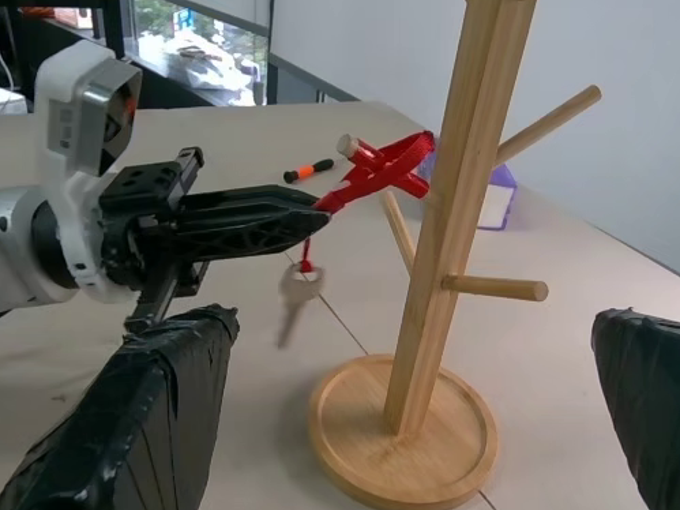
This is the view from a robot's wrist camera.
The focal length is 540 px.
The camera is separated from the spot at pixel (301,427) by 0.353 m.
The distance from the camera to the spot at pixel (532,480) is 0.335 m.
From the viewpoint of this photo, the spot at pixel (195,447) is 0.081 m away.
